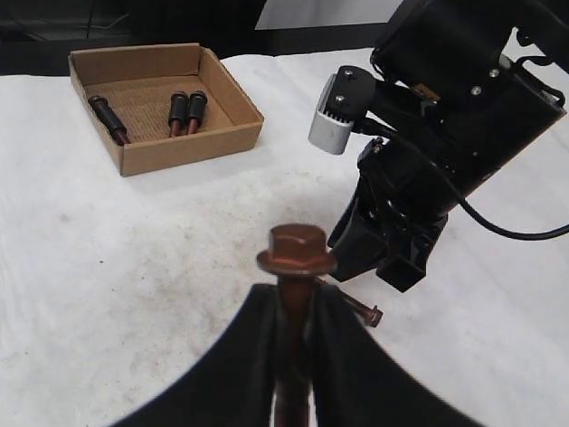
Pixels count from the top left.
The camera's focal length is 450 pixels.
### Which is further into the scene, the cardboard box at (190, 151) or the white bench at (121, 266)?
the cardboard box

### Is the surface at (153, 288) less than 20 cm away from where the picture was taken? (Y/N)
N

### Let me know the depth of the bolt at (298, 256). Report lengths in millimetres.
108 mm

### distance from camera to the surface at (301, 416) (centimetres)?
11.8 cm

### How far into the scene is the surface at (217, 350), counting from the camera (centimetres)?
8.4 cm

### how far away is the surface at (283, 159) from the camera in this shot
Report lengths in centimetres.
51.0 cm

